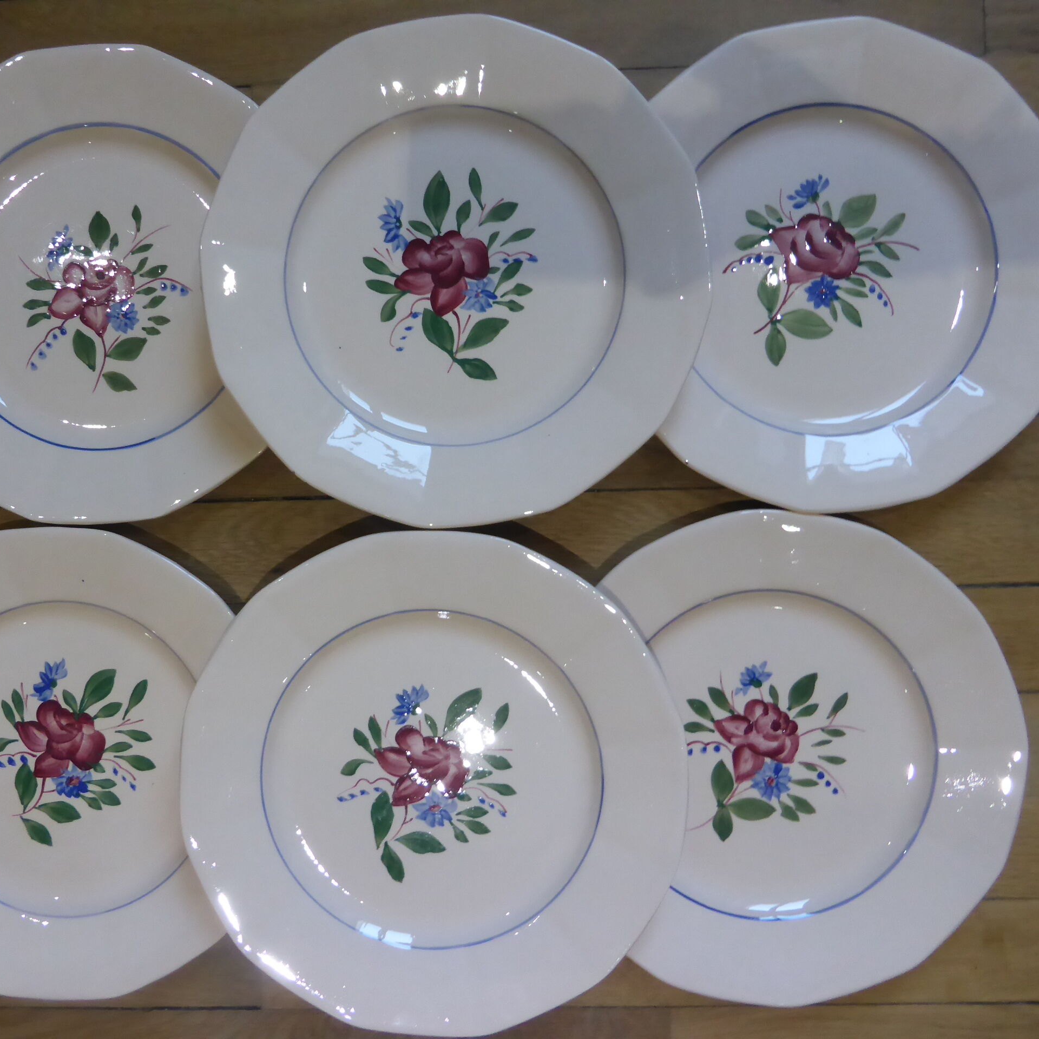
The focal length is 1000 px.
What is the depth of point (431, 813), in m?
0.470
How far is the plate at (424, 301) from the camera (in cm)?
48.2
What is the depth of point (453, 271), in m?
0.469
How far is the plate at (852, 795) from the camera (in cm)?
49.5
